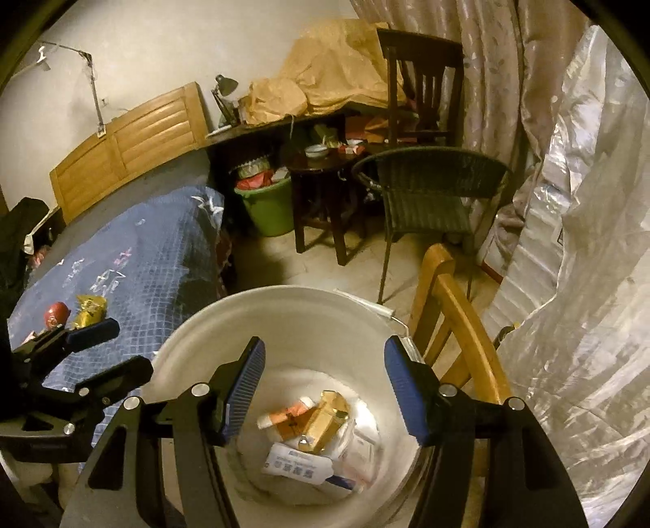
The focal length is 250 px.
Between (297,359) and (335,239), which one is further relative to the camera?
(335,239)

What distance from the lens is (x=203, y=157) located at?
3.778 feet

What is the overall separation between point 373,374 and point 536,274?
54.4 cm

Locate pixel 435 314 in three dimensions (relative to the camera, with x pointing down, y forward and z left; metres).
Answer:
(0.050, 0.311, -0.148)

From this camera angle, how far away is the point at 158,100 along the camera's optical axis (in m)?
1.10

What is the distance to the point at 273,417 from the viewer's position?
29.9 cm

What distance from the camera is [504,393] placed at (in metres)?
0.15

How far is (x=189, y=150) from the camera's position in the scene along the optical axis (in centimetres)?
140.1

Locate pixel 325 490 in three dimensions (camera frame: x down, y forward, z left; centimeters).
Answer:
(27.1, 23.3, 0.0)

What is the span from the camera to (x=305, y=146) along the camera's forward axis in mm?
1129

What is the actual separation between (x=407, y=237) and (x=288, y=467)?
1.12m

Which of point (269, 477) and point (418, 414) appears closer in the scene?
point (418, 414)

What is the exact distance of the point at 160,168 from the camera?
1.28m

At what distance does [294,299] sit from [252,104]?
1.46 m

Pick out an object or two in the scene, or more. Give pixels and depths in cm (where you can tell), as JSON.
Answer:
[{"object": "light wooden chair", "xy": [451, 309], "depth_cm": 24.3}, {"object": "gold wrapper", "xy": [89, 311]}, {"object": "bucket", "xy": [195, 345], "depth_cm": 24.1}]

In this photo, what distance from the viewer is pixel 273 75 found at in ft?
4.36

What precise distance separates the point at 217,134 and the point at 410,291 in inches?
52.44

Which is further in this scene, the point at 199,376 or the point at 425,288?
the point at 425,288
